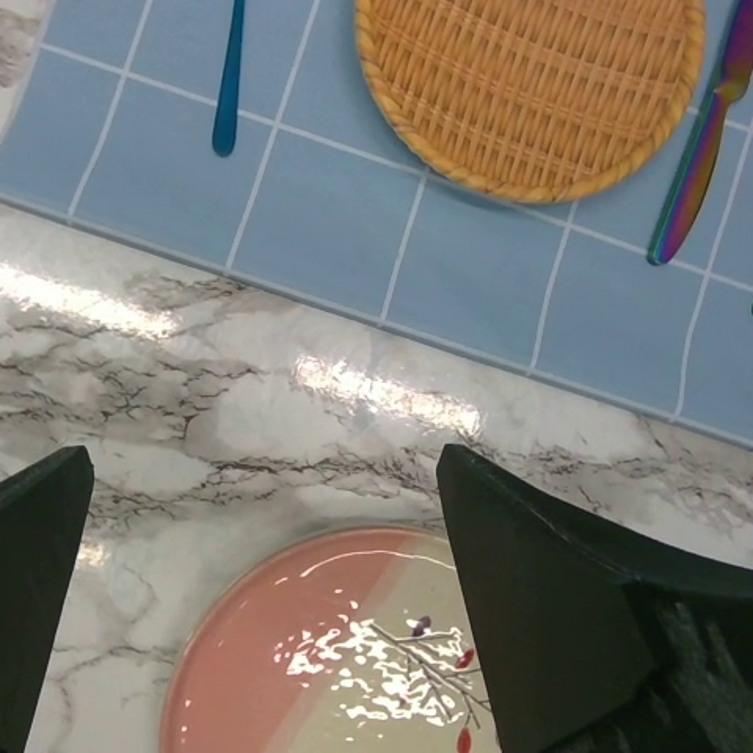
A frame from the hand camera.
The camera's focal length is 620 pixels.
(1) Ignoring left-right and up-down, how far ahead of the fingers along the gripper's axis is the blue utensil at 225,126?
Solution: 223 millimeters
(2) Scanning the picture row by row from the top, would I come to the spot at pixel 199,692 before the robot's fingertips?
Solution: No
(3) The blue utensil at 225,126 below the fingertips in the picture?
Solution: No
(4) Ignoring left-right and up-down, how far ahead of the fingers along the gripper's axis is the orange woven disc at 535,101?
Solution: 232 millimeters
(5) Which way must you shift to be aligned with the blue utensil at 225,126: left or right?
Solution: Left
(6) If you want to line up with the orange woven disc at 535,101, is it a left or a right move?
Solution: Right
